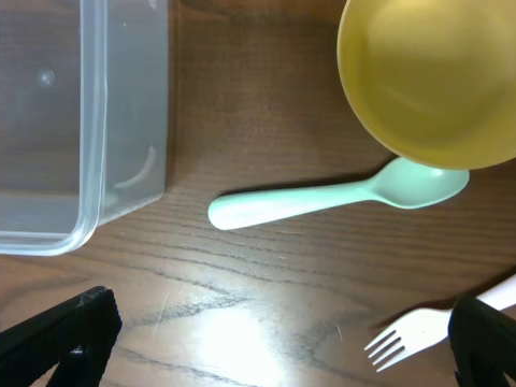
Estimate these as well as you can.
Looking down the gripper's axis, the fingertips are behind the container at (x=53, y=65) by 175 millimetres.
Looking down the gripper's axis, the fingertips are behind the yellow bowl at (x=464, y=70) by 148 millimetres.
Looking down the gripper's axis, the fingertips are behind the mint-green plastic spoon at (x=409, y=186) by 123 millimetres.
You point straight at the yellow bowl at (x=464, y=70) after moving 111 millimetres right and 51 millimetres up.
With respect to the gripper tips, the lateral displacement of the mint-green plastic spoon at (x=409, y=186) is 78 millimetres right.
To be in line with the container at (x=53, y=65), the fingertips should slide 153 millimetres left.
In this camera frame, the fingers aim at the container at (x=53, y=65) once they move up.
